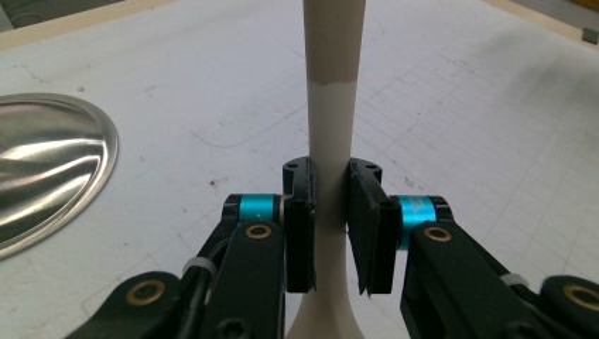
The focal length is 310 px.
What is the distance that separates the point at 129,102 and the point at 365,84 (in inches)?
8.54

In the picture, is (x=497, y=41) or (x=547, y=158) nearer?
(x=547, y=158)

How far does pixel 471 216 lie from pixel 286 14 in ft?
1.00

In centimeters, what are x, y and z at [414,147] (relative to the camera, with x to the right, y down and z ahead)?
(9.8, -1.9, 26.0)

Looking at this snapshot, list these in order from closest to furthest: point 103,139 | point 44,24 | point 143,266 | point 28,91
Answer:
point 143,266 < point 103,139 < point 28,91 < point 44,24

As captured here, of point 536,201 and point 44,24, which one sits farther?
point 44,24

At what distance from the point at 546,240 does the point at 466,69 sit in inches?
8.02

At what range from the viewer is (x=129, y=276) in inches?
6.95

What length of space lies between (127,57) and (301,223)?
0.997ft

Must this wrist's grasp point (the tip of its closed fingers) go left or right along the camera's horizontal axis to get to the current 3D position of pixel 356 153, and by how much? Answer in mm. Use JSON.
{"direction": "right", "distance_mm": 37}

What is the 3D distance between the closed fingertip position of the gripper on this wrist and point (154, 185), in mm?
149

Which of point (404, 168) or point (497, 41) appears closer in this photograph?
point (404, 168)

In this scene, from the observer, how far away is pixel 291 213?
2.84 inches

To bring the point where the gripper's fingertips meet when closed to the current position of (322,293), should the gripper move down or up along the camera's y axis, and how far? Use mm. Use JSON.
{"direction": "down", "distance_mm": 33}

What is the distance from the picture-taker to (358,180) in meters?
0.09

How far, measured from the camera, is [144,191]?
21.0cm

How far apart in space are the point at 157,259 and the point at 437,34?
0.39m

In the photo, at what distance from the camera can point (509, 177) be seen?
251 millimetres

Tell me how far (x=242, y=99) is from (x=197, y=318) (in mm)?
241

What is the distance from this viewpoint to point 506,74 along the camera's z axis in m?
0.34

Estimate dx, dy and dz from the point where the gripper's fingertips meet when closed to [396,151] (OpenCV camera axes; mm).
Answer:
(71, -22, 142)

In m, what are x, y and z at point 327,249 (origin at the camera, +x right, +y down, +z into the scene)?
(0.009, 0.025, 0.097)

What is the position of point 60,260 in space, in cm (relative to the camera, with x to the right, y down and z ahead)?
(-14.0, 5.3, 17.8)

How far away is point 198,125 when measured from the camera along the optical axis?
0.25 m

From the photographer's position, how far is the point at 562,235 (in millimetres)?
223

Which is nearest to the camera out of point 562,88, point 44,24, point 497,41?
point 44,24

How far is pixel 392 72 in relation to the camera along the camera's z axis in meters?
0.32
